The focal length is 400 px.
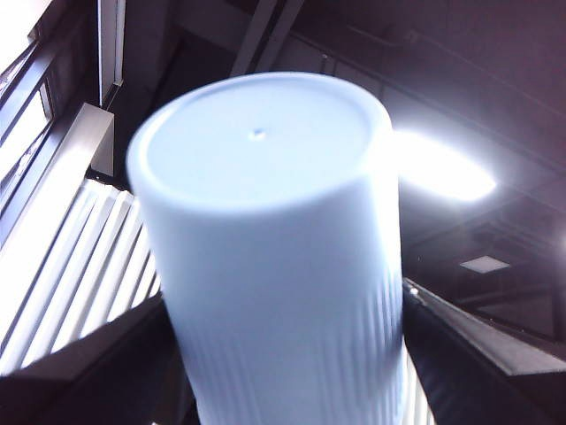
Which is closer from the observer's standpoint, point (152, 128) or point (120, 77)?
point (152, 128)

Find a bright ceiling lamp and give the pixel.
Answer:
(441,168)

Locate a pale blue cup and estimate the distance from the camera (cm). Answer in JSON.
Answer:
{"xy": [273, 249], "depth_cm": 7.8}

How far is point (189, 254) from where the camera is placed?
0.269 feet

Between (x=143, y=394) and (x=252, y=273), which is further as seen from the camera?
(x=143, y=394)

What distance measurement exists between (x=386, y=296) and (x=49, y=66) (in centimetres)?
243.1

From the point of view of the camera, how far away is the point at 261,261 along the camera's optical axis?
7.9cm

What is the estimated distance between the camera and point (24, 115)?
2.140 m

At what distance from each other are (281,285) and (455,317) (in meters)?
0.050

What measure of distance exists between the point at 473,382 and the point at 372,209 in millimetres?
47

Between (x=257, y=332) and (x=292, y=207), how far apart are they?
3.0cm

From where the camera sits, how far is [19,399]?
6.6 cm

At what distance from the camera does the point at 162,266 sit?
92 mm

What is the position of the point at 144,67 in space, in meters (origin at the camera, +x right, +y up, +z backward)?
(-0.878, 0.880, -2.444)

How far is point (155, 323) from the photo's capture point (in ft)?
0.357

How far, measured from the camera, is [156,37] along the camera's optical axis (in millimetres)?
2220

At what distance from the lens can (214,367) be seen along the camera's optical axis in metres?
0.096

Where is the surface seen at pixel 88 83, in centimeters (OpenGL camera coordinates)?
(-135.6, 87.4, -272.7)

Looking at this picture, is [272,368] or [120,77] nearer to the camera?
[272,368]
